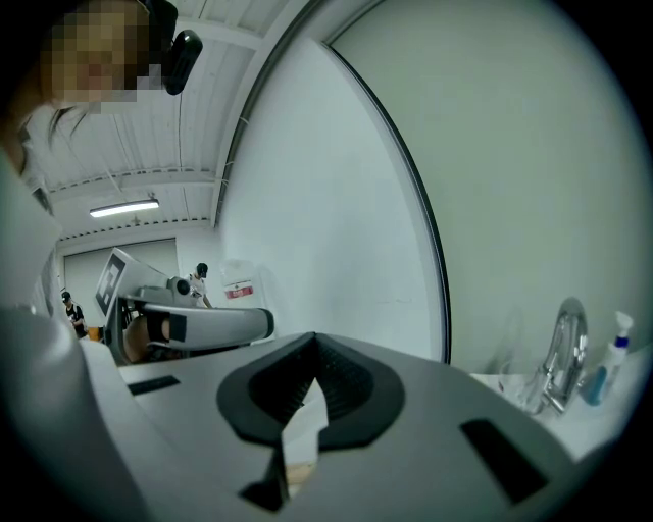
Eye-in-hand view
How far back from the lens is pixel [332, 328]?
574 mm
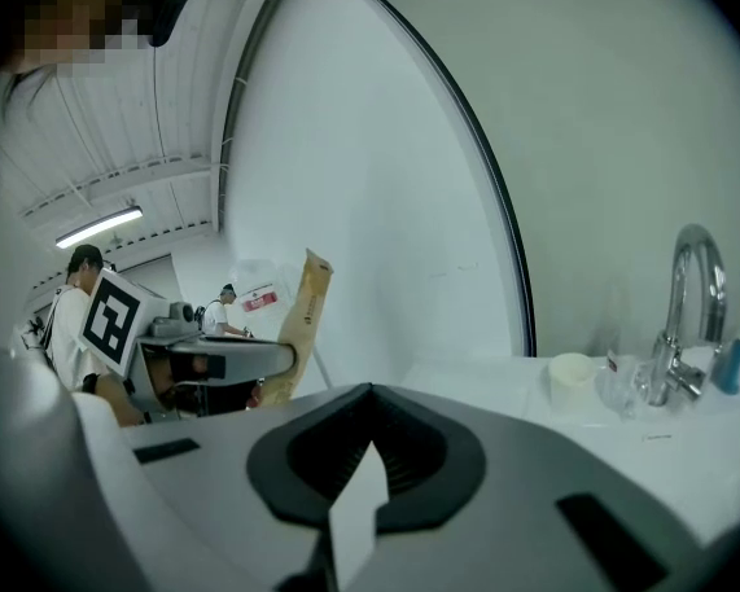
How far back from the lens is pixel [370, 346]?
676 mm
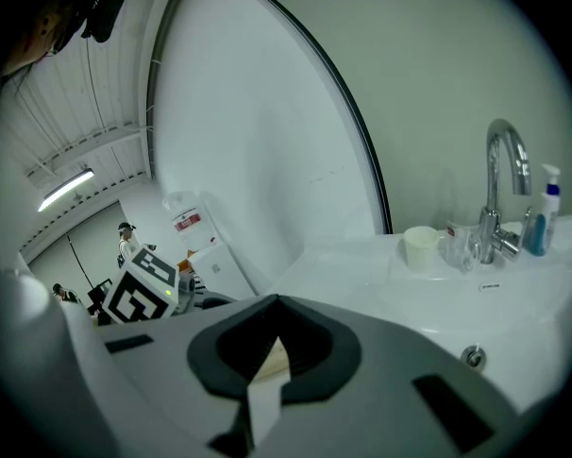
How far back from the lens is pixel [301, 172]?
409 mm
